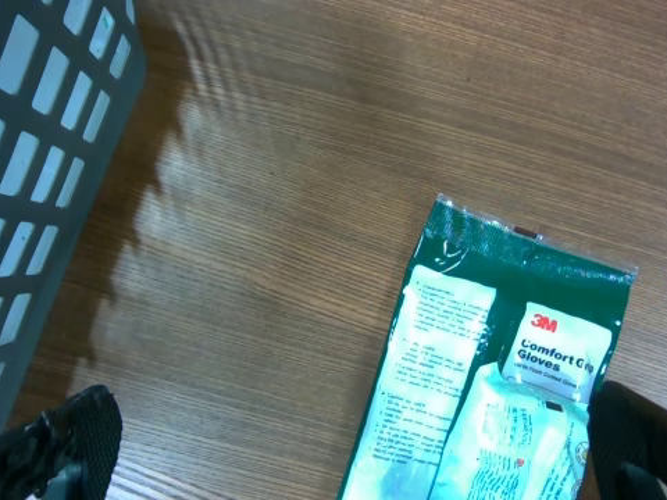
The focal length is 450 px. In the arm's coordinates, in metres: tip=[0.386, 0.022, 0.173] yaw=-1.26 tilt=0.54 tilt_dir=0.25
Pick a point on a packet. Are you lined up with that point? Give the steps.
Packet: at (503, 332)
Where the gripper would land: (342, 330)
Gap right in the picture ≈ 0.096 m
Gap up in the picture ≈ 0.001 m
Picture right, in the arm's axes = (cos(yaw), sin(yaw)) = (cos(-1.26), sin(-1.26)) = (0.306, -0.952)
Picture up, in the arm's axes = (-sin(yaw), cos(yaw)) = (0.952, 0.306)
Move = gap right × picture right + gap up × picture up = 0.096 × (0.306, -0.952) + 0.001 × (0.952, 0.306) = (0.030, -0.091) m
New position = tip + move = (0.386, 0.022) + (0.030, -0.091) = (0.416, -0.069) m
Distance to move = √(0.030² + (-0.091)²) = 0.096 m
Lined up (within 0.02 m)? 0.096 ≥ 0.02, so no
